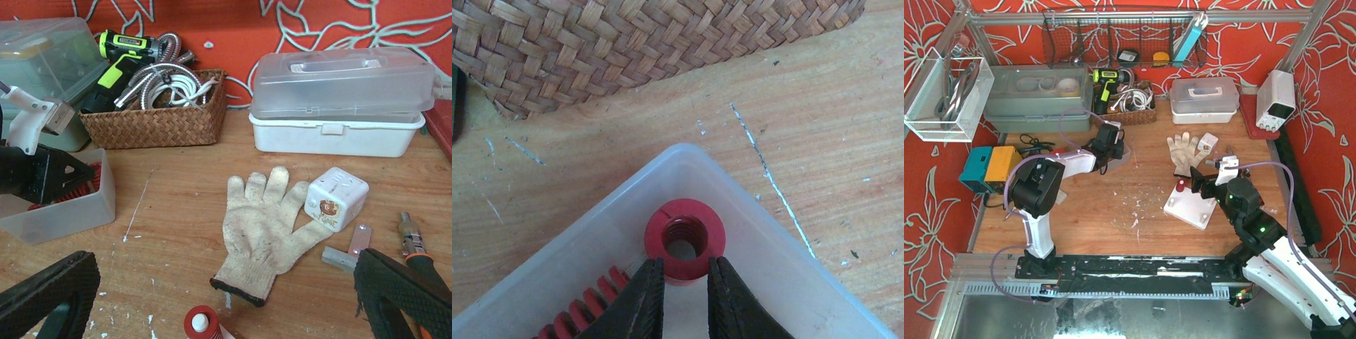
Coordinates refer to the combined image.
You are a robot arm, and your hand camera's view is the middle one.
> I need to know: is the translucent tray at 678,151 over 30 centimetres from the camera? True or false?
False.
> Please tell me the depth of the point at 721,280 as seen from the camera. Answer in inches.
I'd say 2.8 inches.
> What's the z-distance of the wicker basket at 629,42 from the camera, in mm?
Approximately 149 millimetres.
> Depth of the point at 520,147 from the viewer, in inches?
Its depth is about 6.8 inches.
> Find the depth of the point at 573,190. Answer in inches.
Roughly 6.4 inches from the viewpoint.
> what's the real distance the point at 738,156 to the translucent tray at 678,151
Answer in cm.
Estimated: 3.7 centimetres.
